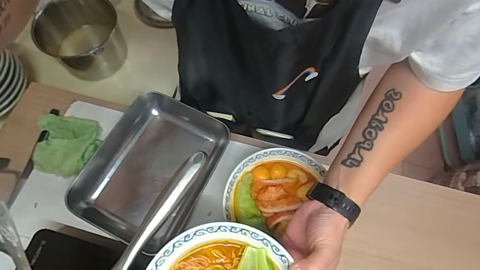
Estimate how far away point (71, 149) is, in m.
0.532
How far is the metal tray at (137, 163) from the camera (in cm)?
53.3
